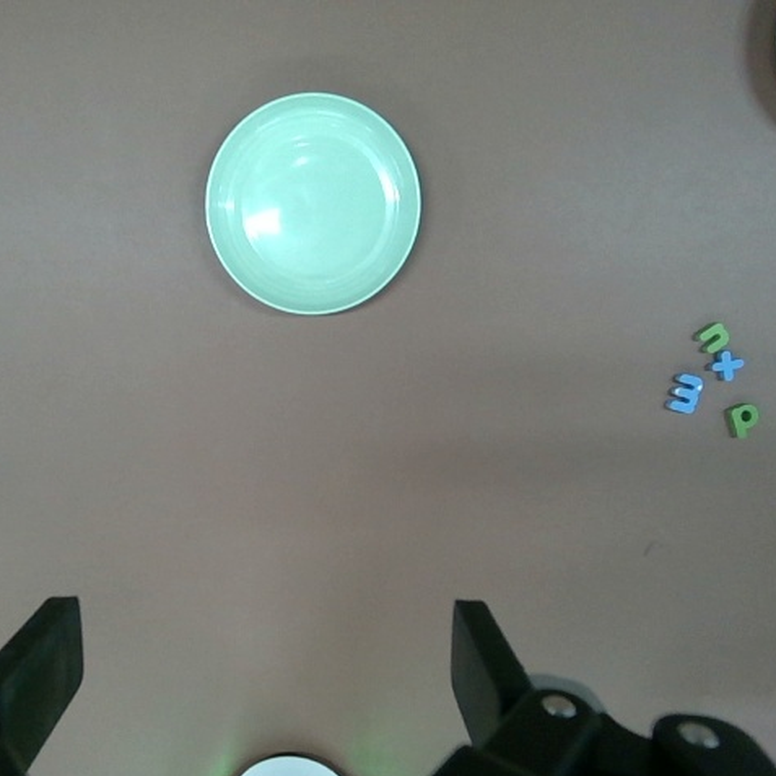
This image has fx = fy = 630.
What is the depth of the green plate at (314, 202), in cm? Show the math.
True size ≈ 20.1 cm
Opposite edges: (313, 93), (313, 314)
Size in the image = 314 − 93 = 221 px
Distance from the camera = focal length × true size / size in the image = 630 × 20.1 / 221 = 57.3 cm
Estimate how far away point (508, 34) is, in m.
0.576
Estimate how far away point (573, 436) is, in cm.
63.7
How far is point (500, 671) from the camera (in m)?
0.117
